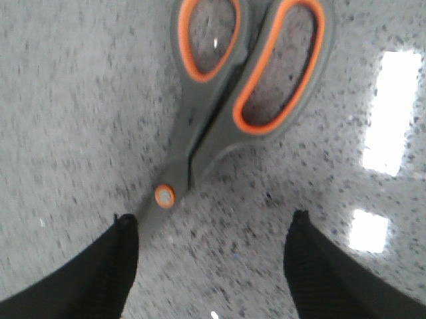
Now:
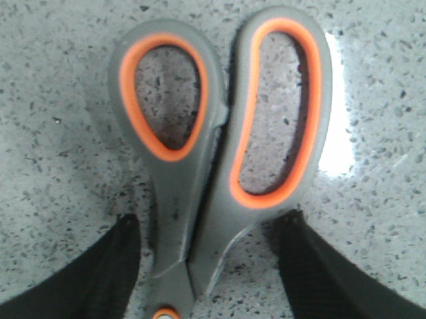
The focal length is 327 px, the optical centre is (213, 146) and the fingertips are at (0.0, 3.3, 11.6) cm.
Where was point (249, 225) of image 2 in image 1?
[238, 143]
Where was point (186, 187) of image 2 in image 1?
[203, 104]
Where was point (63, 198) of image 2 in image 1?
[120, 90]
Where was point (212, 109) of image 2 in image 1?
[236, 49]
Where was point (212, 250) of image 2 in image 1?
[208, 154]
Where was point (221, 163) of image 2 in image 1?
[231, 93]
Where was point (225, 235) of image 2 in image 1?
[220, 145]
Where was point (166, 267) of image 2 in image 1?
[175, 158]
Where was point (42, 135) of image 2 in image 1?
[118, 41]
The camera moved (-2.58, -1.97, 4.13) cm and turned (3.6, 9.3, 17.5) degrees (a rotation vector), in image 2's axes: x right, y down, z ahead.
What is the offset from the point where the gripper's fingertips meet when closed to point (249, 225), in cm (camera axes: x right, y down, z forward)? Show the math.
Match in image 1: (238, 143)
Lens distortion: small
With the camera's turn undone = (238, 143) rotated by (-3.6, -9.3, -17.5) degrees = (187, 164)
Parallax in x = 187 - 249 = -62 px
Pixels from centre = 187 - 213 = -26 px
Depth = (focal length · move right - pixels from centre · move ahead) / parallax = (327 · (-2.58) - (-26) · 4.13) / (-62) = (-843.66 - (-107.38)) / (-62) = -736.28 / (-62) = 11.9 cm
Right of the camera = (x - centre x) · depth / focal length = (249 - 213) · 11.9 / 327 = 1.3 cm
Down from the camera = (y - centre y) · depth / focal length = (225 - 146) · 11.9 / 327 = 2.9 cm
Offset = (right, down, depth) - fingertips = (1.3, 2.9, 11.9) - (0.0, 3.3, 11.6) = (1.3, -0.4, 0.3) cm
Would the fingertips close on that exact spot? yes
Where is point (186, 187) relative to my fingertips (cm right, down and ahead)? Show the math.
Match in image 1: (203, 104)
Lens distortion: small
With the camera's turn undone = (203, 104) rotated by (-3.6, -9.3, -17.5) degrees = (141, 137)
Parallax in y = 137 - 187 = -50 px
Pixels from centre = 137 - 146 = -9 px
Depth = (focal length · move down - pixels from centre · move ahead) / parallax = (327 · (-1.97) - (-9) · 4.13) / (-50) = (-644.19 - (-37.17)) / (-50) = -607.02 / (-50) = 12.1 cm
Right of the camera = (x - centre x) · depth / focal length = (186 - 213) · 12.1 / 327 = -1.0 cm
Down from the camera = (y - centre y) · depth / focal length = (187 - 146) · 12.1 / 327 = 1.5 cm
Offset = (right, down, depth) - fingertips = (-1.0, 1.5, 12.1) - (0.0, 3.3, 11.6) = (-1.0, -1.8, 0.5) cm
Would the fingertips close on that exact spot? maybe
